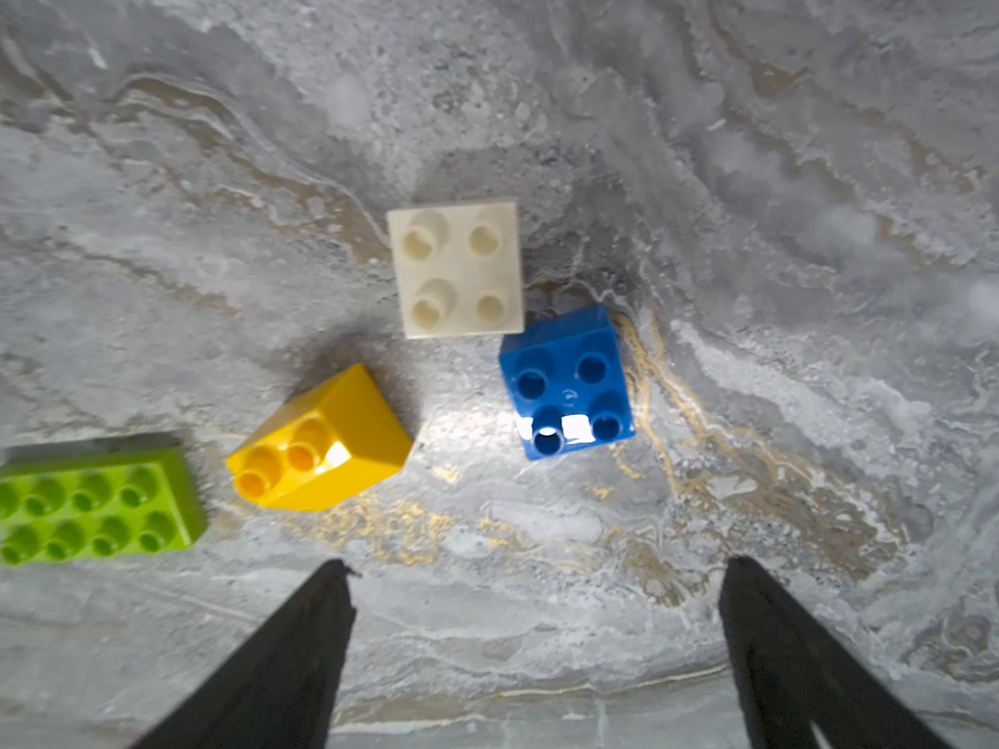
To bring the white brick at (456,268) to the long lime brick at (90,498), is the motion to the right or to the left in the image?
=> left
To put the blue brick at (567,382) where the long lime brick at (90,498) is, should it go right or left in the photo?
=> left
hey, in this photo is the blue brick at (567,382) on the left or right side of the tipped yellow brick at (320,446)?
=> right
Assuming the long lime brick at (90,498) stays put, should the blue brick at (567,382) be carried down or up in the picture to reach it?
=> down
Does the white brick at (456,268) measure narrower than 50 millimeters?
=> Yes
